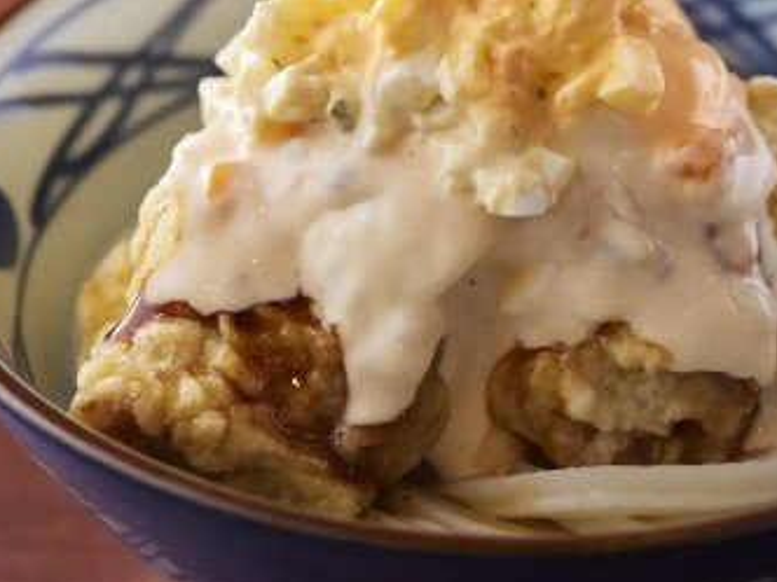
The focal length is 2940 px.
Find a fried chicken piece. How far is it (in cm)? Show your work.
Position in the image: (253, 403)
Endpoints: (85, 361), (427, 449)
Size in pixels = √((427 − 85)² + (449 − 361)²) = 353 px
True size ≈ 5.5 cm
Depth = focal length × true size ÷ size in pixels = 2940 × 5.5 ÷ 353 = 45.8 cm
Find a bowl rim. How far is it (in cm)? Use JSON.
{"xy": [527, 548], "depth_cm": 40.7}
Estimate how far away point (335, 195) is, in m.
0.47
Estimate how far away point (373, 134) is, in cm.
46.6
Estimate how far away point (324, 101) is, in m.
0.47
